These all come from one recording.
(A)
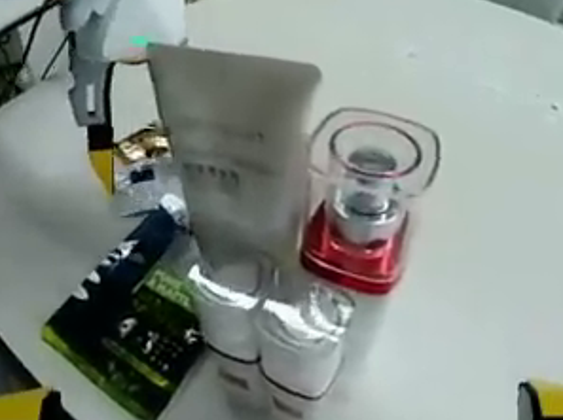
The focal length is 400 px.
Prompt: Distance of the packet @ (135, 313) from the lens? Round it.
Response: Approximately 25 centimeters.

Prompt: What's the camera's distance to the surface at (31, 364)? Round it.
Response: Approximately 22 centimeters.

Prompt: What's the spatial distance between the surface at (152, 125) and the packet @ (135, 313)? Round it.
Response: Approximately 23 centimeters.

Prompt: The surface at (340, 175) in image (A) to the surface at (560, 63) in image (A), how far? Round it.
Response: Approximately 74 centimeters.

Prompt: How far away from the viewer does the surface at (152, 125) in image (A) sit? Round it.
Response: Approximately 41 centimeters.

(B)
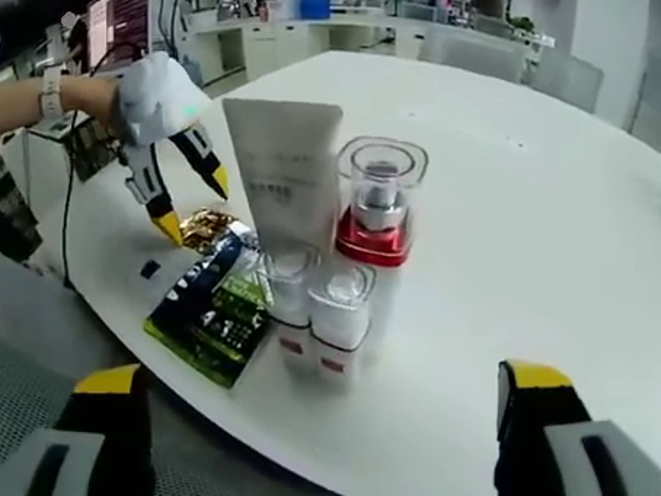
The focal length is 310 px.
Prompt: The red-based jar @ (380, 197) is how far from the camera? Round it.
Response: Approximately 13 centimeters.

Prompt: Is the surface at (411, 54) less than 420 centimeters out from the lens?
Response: Yes.

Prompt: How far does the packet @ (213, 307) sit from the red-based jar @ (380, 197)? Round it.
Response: Approximately 20 centimeters.

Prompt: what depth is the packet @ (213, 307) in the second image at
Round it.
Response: Approximately 26 centimeters.

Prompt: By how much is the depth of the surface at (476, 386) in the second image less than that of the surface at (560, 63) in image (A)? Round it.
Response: 38 centimeters.

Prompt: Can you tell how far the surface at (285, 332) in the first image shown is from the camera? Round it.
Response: Approximately 12 centimeters.

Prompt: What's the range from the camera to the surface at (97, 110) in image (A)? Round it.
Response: Approximately 28 centimeters.

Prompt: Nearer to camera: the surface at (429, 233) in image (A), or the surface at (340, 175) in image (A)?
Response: The surface at (340, 175) in image (A).

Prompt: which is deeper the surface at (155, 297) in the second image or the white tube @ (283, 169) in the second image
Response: The surface at (155, 297) in the second image.

